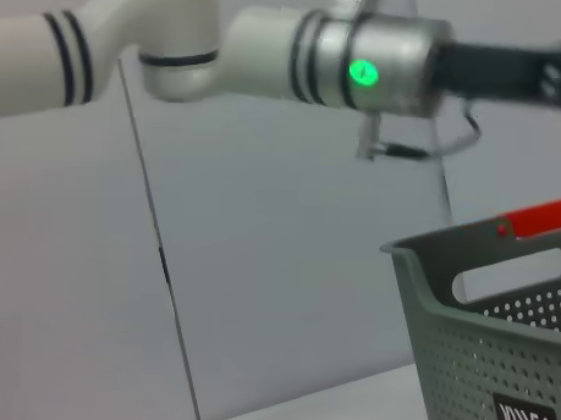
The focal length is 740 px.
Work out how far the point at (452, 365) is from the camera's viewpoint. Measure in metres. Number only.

0.479

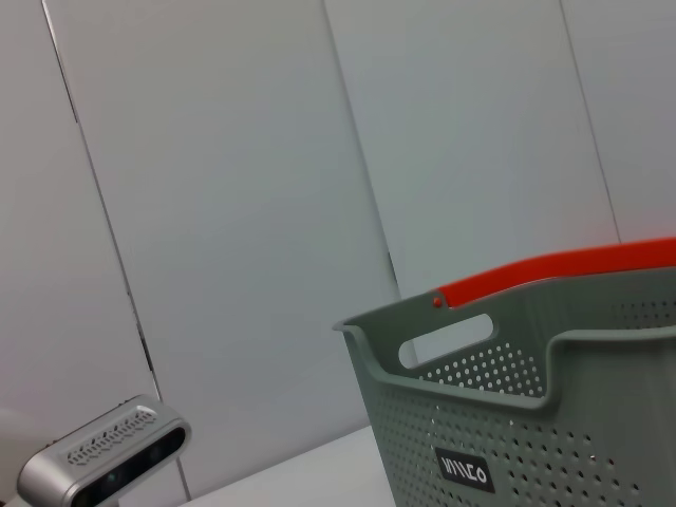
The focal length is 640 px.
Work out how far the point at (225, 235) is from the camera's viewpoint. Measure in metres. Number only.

0.879

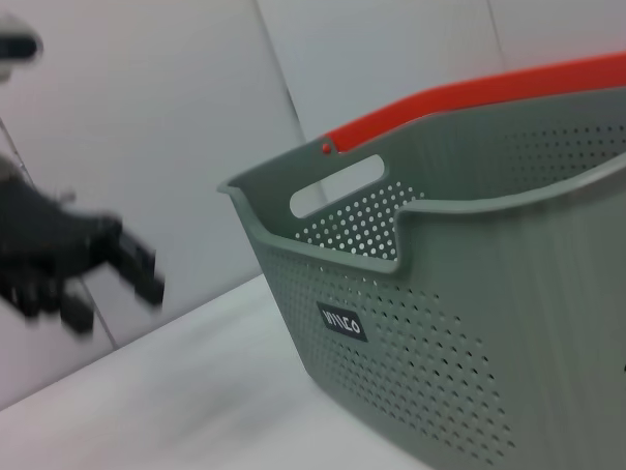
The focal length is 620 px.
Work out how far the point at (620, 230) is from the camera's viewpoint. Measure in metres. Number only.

0.256

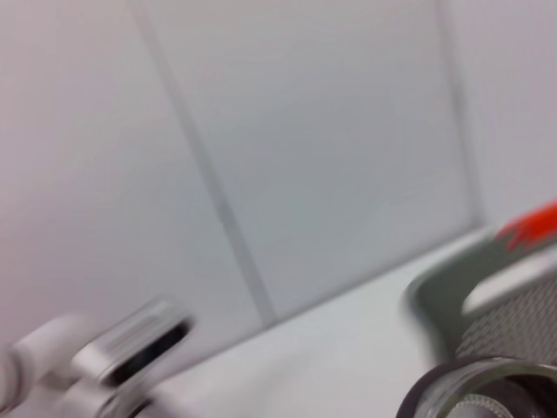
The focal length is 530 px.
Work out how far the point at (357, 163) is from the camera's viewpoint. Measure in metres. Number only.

0.788

